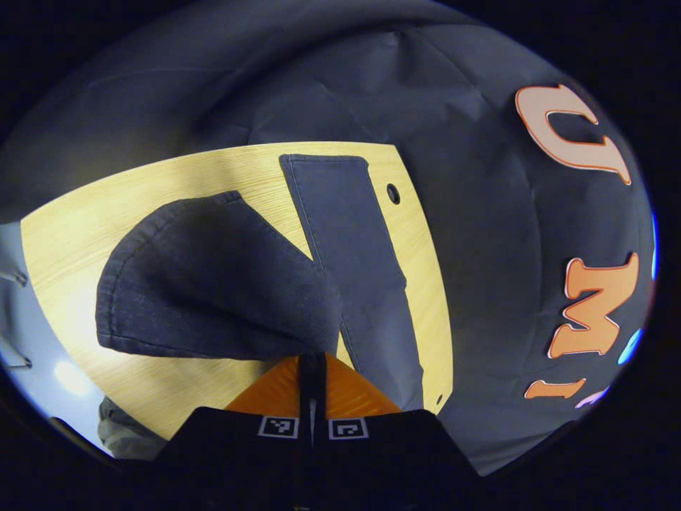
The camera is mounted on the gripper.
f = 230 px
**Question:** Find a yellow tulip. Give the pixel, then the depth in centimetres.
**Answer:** I can't tell, because I don't see any yellow tulip.

**Question:** Order the spot at (127, 220) and the spot at (496, 270) by distance to the camera: which is closest? Reply in plain English.
**Answer:** Pretty sure it's the spot at (127, 220).

**Question:** Point to the jeans, then give the depth in centimetres.
**Answer:** (350, 248), 38 cm

